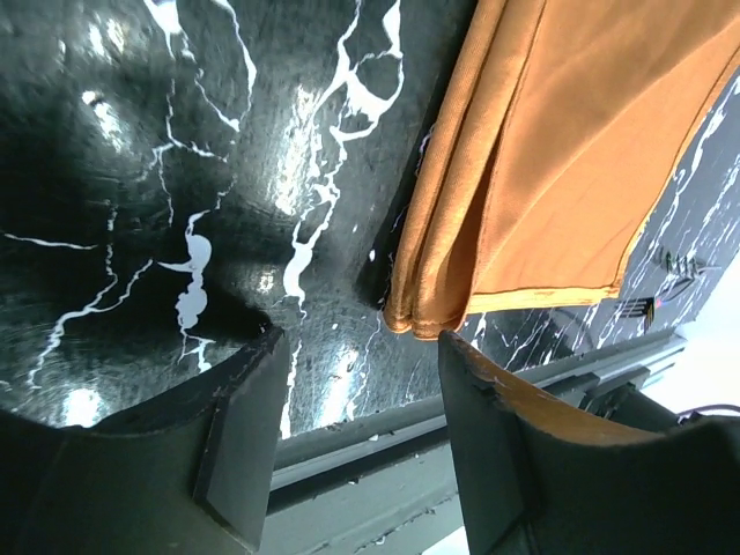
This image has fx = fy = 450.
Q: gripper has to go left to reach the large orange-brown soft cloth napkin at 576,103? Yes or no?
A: No.
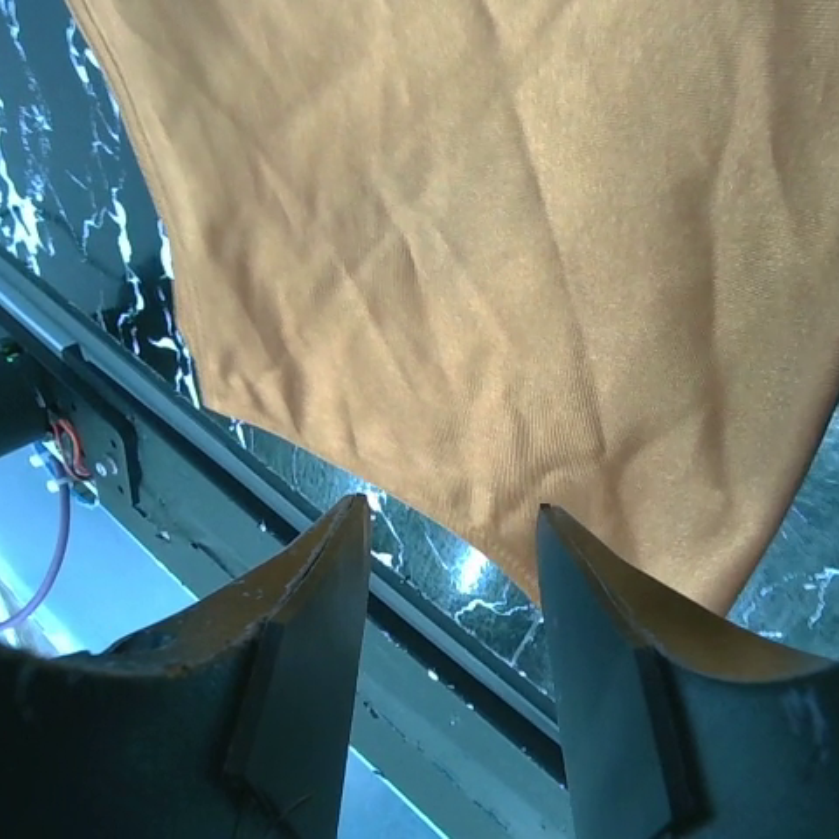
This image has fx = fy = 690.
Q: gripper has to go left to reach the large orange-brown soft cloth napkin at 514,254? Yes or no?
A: No.
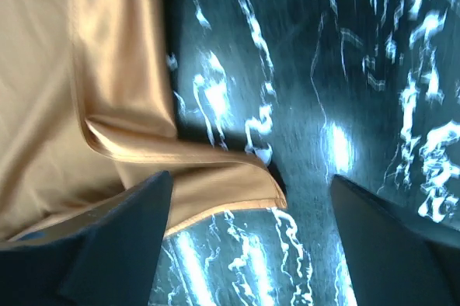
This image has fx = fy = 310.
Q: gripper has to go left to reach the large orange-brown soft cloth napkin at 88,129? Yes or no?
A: Yes.
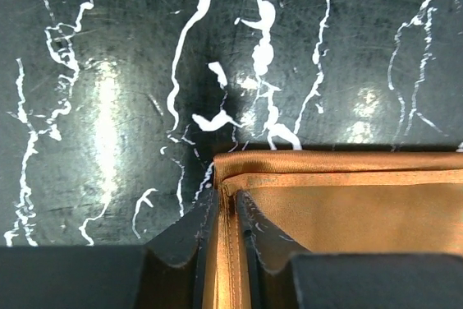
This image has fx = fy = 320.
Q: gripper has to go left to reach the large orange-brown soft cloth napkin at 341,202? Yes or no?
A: No.
